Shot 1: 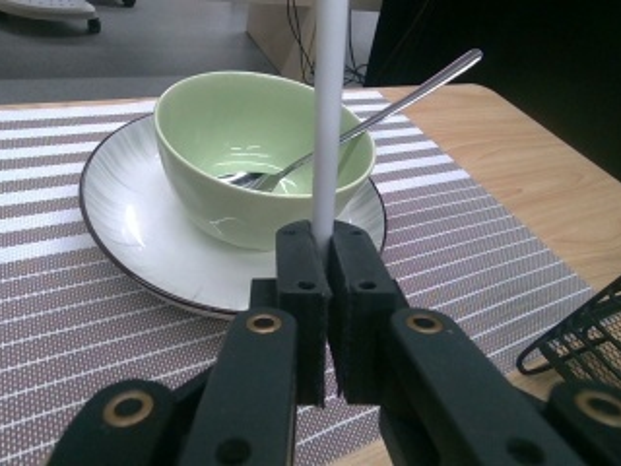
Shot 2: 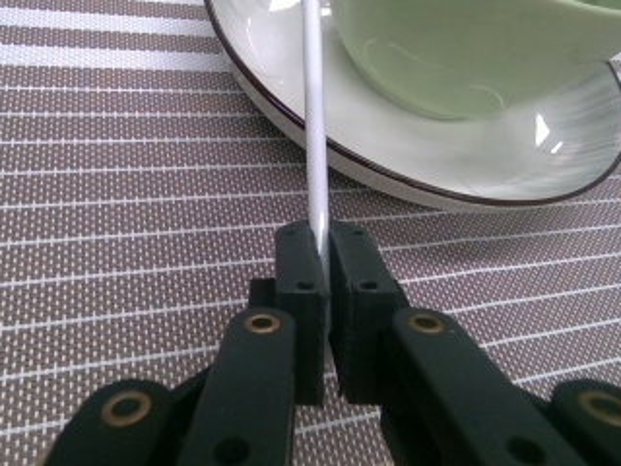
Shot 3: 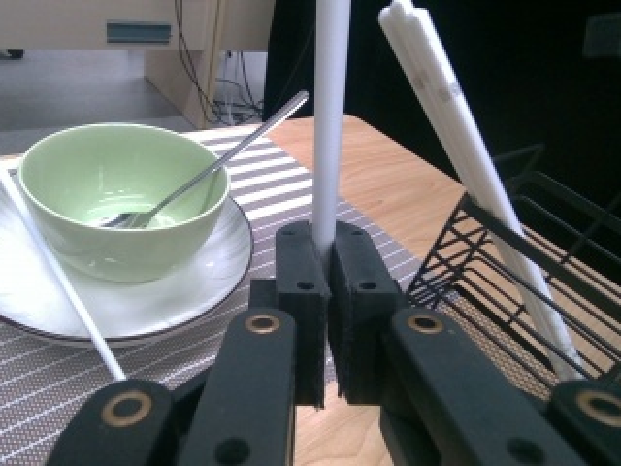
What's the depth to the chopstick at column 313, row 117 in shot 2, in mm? Maybe 102 mm.
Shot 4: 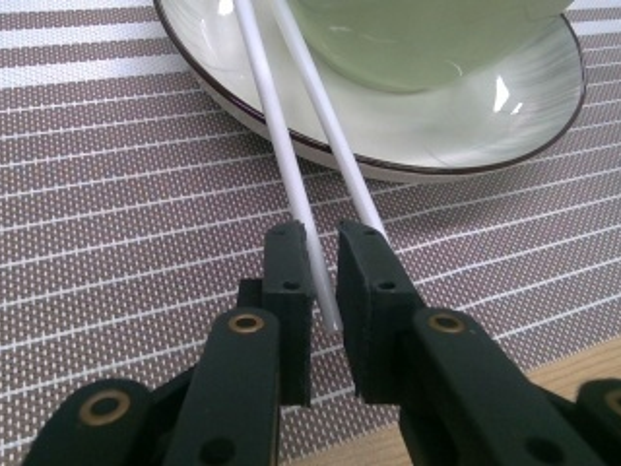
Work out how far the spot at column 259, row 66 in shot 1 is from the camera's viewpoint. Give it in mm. About 1722 mm from the camera.
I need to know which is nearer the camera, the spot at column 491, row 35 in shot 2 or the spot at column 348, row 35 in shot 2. It's the spot at column 491, row 35 in shot 2.
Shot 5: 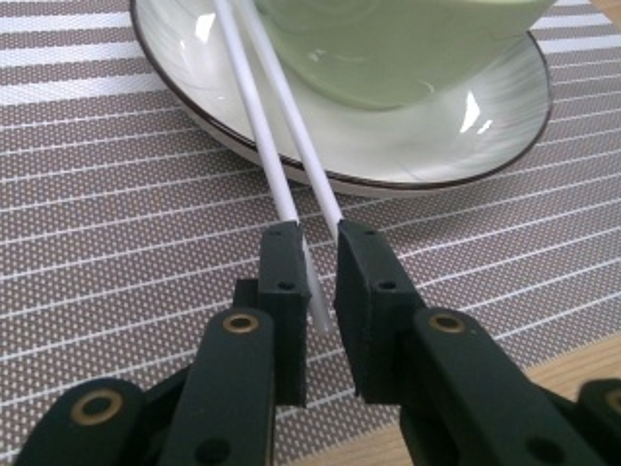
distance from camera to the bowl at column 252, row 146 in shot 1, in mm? It's 281 mm away.
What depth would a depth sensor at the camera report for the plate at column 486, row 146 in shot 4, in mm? About 171 mm from the camera.
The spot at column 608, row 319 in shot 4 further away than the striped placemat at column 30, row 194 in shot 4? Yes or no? Yes.
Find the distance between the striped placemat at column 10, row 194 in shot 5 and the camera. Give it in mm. It's 137 mm away.
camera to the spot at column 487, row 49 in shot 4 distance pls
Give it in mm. Depth: 148 mm.
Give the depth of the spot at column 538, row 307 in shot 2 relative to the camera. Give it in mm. That's 157 mm.
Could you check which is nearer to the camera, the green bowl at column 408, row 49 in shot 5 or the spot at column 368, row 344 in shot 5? Going with the spot at column 368, row 344 in shot 5.
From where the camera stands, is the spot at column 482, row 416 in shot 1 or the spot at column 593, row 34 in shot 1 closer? That would be the spot at column 482, row 416 in shot 1.
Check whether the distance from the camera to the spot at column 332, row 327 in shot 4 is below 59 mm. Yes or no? No.
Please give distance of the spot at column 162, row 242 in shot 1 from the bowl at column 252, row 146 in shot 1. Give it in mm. Somewhere around 90 mm.
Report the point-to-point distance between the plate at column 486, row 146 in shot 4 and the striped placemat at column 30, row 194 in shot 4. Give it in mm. It comes to 168 mm.
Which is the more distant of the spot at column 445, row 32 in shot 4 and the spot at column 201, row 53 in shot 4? Probably the spot at column 201, row 53 in shot 4.
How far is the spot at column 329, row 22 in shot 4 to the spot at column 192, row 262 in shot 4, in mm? Approximately 95 mm.
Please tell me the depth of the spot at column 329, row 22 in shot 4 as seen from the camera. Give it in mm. Somewhere near 146 mm.
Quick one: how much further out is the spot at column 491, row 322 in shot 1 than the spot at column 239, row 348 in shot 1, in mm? 205 mm more distance.
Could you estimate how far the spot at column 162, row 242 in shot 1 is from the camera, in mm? It's about 238 mm away.
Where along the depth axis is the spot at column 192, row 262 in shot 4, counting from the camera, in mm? Roughly 134 mm from the viewpoint.
